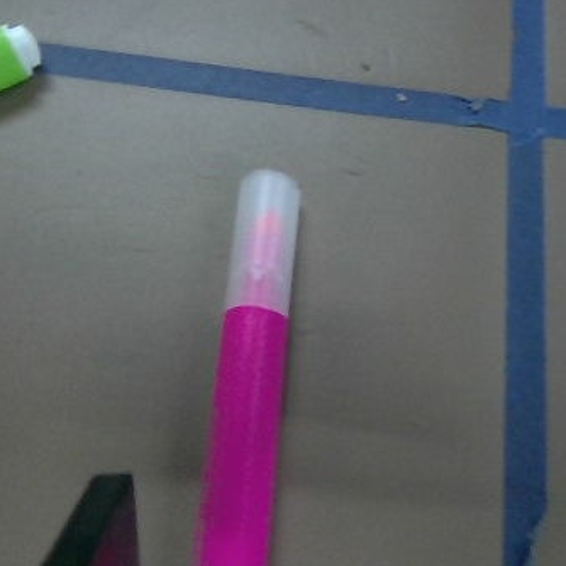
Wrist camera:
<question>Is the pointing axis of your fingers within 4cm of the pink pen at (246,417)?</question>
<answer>Yes</answer>
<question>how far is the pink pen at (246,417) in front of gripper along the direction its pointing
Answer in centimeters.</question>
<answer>1.5</answer>
